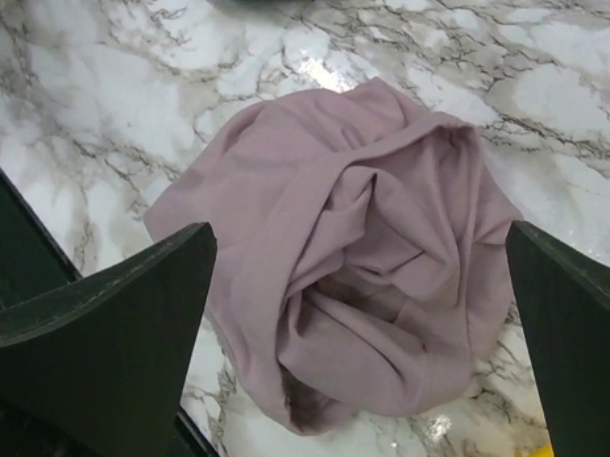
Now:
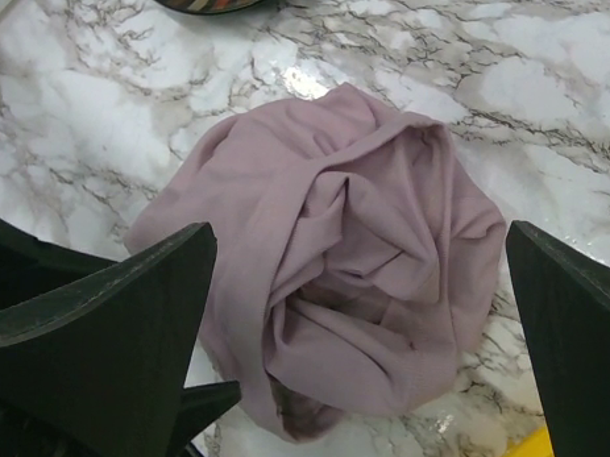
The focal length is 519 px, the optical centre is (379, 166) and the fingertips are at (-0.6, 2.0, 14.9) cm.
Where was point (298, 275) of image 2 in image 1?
[317, 268]
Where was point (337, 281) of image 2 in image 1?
[356, 277]
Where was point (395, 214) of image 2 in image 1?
[420, 213]
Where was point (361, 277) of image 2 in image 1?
[380, 274]
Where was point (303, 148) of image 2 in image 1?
[330, 140]
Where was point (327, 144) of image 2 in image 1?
[354, 138]
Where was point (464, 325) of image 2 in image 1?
[479, 331]
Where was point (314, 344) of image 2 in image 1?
[327, 338]
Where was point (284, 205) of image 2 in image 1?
[309, 196]
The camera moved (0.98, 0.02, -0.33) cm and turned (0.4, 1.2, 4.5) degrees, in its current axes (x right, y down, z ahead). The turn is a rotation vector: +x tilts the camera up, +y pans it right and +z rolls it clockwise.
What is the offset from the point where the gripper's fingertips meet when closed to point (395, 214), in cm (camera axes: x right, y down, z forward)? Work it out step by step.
Match in image 1: (420, 213)
Lens distortion: small
With the camera's turn undone = (420, 213) rotated by (-0.4, -1.2, -4.5) degrees = (413, 214)
Shift in x = 413 - 395 = 18 px
Pixels from centre = 413 - 379 = 34 px
Depth = (focal length · move right - pixels from centre · move ahead) / shift = (519 · 0.98 - 34 · (-0.33)) / 18 = (508.62 - (-11.22)) / 18 = 519.84 / 18 = 28.9 cm
Right of the camera = (x - centre x) · depth / focal length = (395 - 379) · 28.9 / 519 = 0.9 cm
Down from the camera = (y - centre y) · depth / focal length = (214 - 166) · 28.9 / 519 = 2.7 cm
Offset = (right, down, depth) - fingertips = (0.9, 2.7, 28.9) - (-0.6, 2.0, 14.9) = (1.5, 0.7, 14.0) cm
Would closing now pinch that exact spot? no
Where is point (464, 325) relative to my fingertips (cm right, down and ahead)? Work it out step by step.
Match in image 1: (479, 331)
Lens distortion: small
With the camera's turn undone = (479, 331) rotated by (-0.4, -1.2, -4.5) degrees = (481, 326)
Shift in x = 481 - 464 = 17 px
Pixels from centre = 481 - 379 = 102 px
Depth = (focal length · move right - pixels from centre · move ahead) / shift = (519 · 0.98 - 102 · (-0.33)) / 17 = (508.62 - (-33.66)) / 17 = 542.28 / 17 = 31.9 cm
Right of the camera = (x - centre x) · depth / focal length = (464 - 379) · 31.9 / 519 = 5.2 cm
Down from the camera = (y - centre y) · depth / focal length = (325 - 166) · 31.9 / 519 = 9.8 cm
Offset = (right, down, depth) - fingertips = (5.2, 9.8, 31.9) - (-0.6, 2.0, 14.9) = (5.8, 7.8, 17.0) cm
Would closing now pinch that exact spot? no
